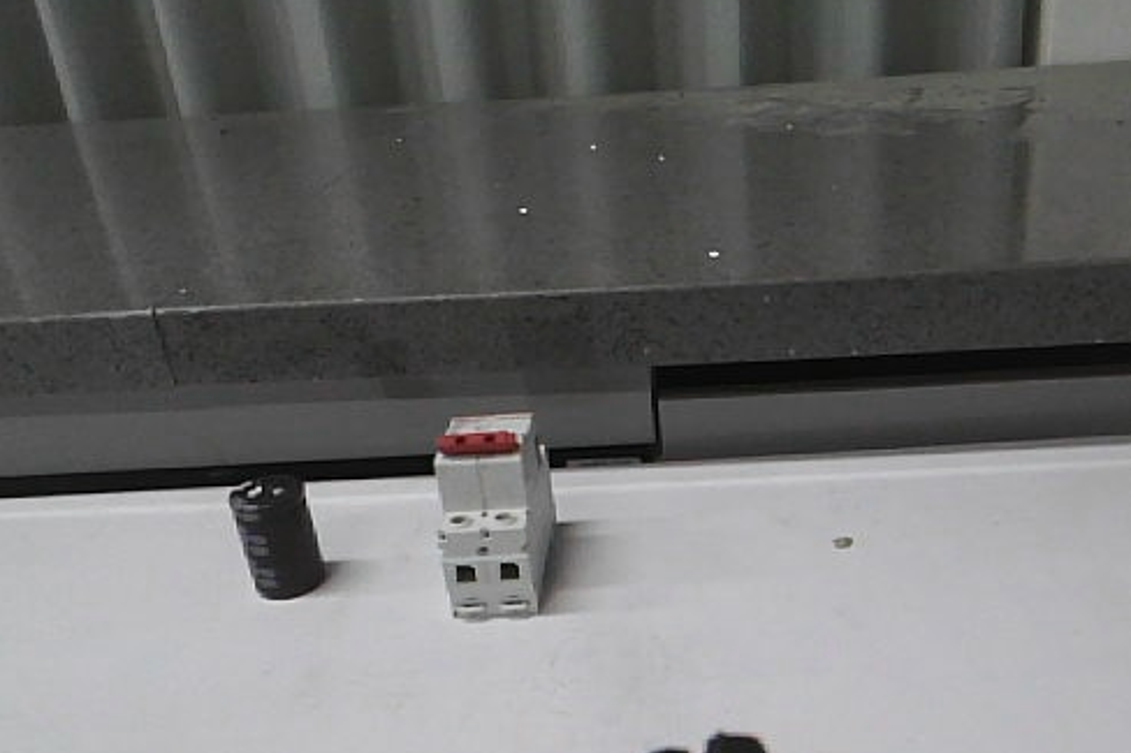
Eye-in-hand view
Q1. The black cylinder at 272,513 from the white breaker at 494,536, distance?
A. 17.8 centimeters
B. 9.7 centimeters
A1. B

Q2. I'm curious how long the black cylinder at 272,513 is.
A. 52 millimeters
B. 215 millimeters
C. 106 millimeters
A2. A

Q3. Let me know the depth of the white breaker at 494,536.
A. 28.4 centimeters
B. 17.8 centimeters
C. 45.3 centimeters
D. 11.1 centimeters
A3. C

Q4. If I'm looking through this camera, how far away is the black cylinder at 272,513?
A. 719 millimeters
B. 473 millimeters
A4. B

